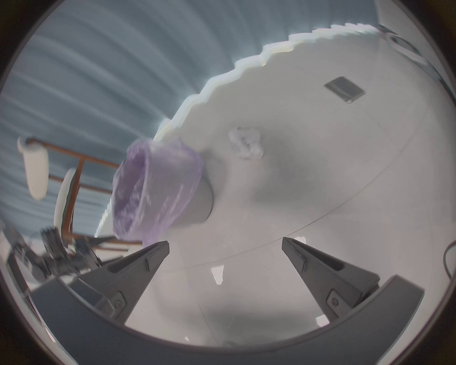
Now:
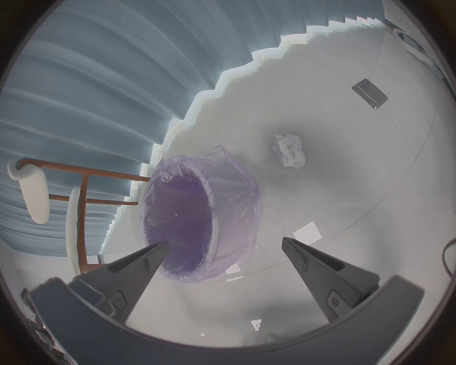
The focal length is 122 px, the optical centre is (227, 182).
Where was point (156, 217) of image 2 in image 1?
[122, 192]
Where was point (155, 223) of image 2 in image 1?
[121, 196]
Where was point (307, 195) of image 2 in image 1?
[264, 188]
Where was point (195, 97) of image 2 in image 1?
[184, 101]
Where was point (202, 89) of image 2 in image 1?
[189, 94]
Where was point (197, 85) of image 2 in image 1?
[184, 90]
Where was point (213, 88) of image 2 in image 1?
[198, 93]
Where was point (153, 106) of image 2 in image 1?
[146, 107]
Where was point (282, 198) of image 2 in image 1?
[239, 190]
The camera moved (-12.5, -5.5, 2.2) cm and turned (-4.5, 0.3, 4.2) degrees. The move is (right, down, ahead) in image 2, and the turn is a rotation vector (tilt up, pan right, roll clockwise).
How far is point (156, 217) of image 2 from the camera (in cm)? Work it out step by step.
In image 1: (122, 192)
Lens distortion: too large to triangulate
Depth ≈ 25.3 cm
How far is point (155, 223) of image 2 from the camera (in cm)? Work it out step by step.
In image 1: (121, 196)
Lens distortion: too large to triangulate
Depth ≈ 25.1 cm
